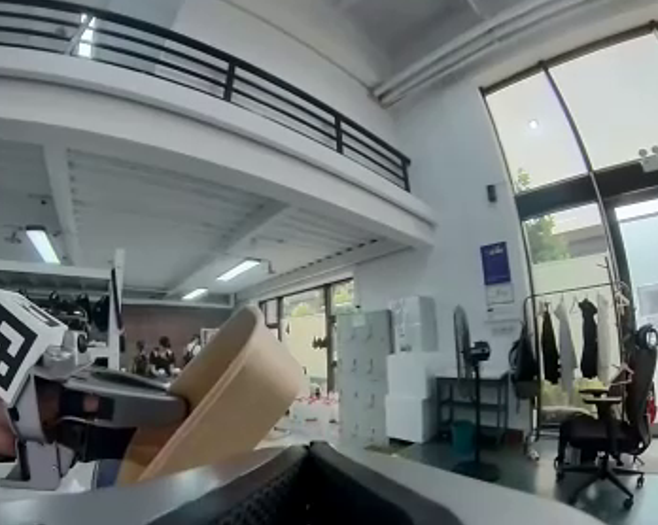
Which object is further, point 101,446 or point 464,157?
point 464,157

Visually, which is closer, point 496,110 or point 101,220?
point 101,220

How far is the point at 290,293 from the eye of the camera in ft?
18.20

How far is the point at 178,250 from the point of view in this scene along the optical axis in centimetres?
386.0

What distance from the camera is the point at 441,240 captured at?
3.52 m

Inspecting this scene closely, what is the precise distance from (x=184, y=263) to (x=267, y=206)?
2.36m

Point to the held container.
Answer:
(224, 380)

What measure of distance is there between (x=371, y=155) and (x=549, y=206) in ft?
7.13

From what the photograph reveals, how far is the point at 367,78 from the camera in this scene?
4.03 metres

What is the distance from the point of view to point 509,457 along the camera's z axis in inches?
79.24

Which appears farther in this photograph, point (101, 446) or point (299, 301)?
point (299, 301)

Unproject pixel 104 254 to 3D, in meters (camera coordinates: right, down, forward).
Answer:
(-3.343, -0.223, 3.604)

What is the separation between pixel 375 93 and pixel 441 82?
995mm

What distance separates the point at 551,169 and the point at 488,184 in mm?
761

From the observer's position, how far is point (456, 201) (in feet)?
11.37

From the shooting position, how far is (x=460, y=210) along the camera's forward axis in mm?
3411

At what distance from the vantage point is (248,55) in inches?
105.36

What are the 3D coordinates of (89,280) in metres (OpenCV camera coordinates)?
(-1.400, 0.064, 1.364)
